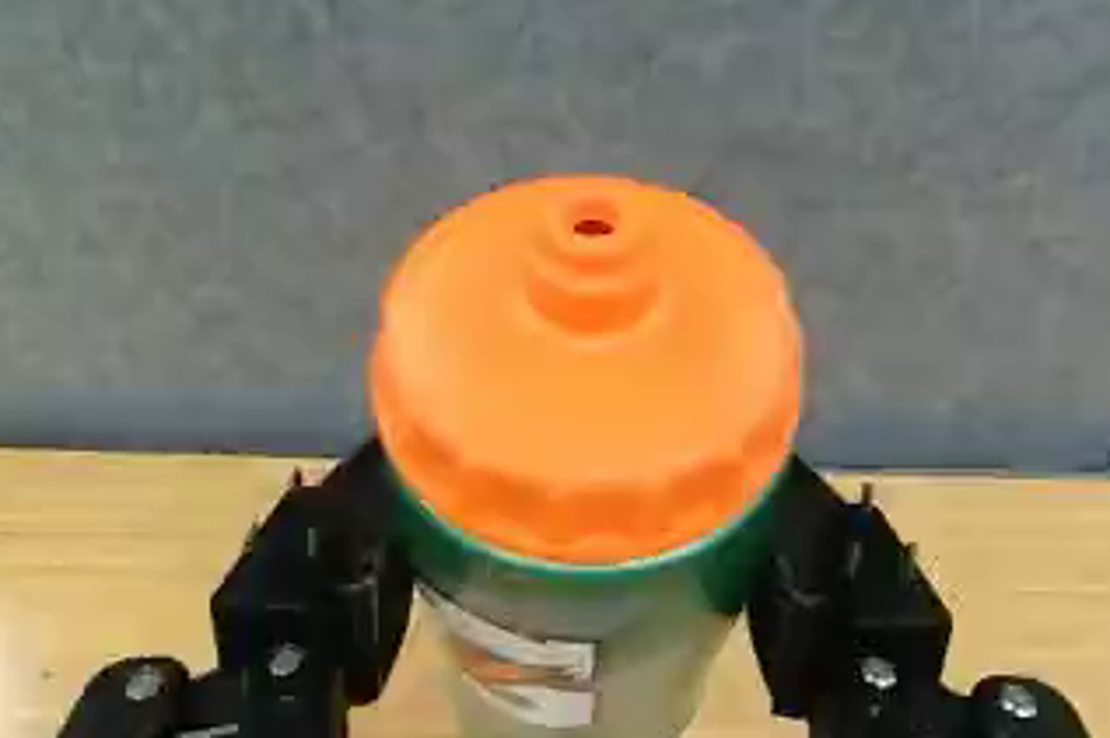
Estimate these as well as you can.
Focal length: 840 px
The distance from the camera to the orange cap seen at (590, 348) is 11.8 cm.
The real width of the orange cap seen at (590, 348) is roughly 6.4 cm.
